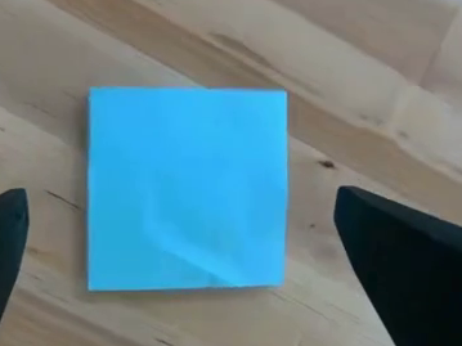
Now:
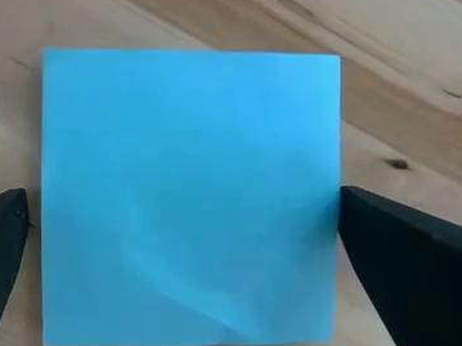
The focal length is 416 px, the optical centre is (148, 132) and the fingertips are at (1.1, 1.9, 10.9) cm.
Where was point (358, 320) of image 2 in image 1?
[296, 269]
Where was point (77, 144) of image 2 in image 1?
[112, 151]
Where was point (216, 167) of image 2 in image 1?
[205, 167]
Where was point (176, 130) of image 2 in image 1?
[178, 142]
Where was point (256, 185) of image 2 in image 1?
[232, 179]
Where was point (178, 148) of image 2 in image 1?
[179, 154]
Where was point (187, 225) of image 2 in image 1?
[186, 206]
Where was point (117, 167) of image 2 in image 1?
[139, 167]
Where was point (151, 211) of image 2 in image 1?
[162, 197]
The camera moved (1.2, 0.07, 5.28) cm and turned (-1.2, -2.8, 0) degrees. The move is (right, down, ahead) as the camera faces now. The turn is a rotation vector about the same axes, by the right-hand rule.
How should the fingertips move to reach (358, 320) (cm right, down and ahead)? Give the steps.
In image 1: (296, 269)
Lens distortion: small
Corrected for the turn = (296, 269) rotated by (1.2, 2.8, 0) degrees = (318, 262)
Shift in y = 262 - 320 = -58 px
Pixels from centre = 262 - 132 = 130 px
Depth = (focal length * move down - pixels from centre * move ahead) / shift = (416 * 0.07 - 130 * 5.28) / (-58) = (29.12 - 686.4) / (-58) = -657.28 / (-58) = 11.3 cm
Right of the camera = (x - centre x) * depth / focal length = (358 - 148) * 11.3 / 416 = 5.7 cm
Down from the camera = (y - centre y) * depth / focal length = (320 - 132) * 11.3 / 416 = 5.1 cm
Offset = (right, down, depth) - fingertips = (5.7, 5.1, 11.3) - (1.1, 1.9, 10.9) = (4.6, 3.2, 0.4) cm
If I closed now, would that point be between the fingertips? no
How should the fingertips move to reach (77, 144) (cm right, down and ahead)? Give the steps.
In image 1: (112, 151)
Lens distortion: small
Corrected for the turn = (112, 151) rotated by (1.2, 2.8, 0) degrees = (132, 142)
Shift in x = 132 - 77 = 55 px
Pixels from centre = 132 - 148 = -16 px
Depth = (focal length * move right - pixels from centre * move ahead) / shift = (416 * 1.2 - (-16) * 5.28) / 55 = (499.2 - (-84.48)) / 55 = 583.68 / 55 = 10.6 cm
Right of the camera = (x - centre x) * depth / focal length = (77 - 148) * 10.6 / 416 = -1.8 cm
Down from the camera = (y - centre y) * depth / focal length = (144 - 132) * 10.6 / 416 = 0.3 cm
Offset = (right, down, depth) - fingertips = (-1.8, 0.3, 10.6) - (1.1, 1.9, 10.9) = (-2.9, -1.6, -0.3) cm
If I closed now, would that point be between the fingertips? maybe
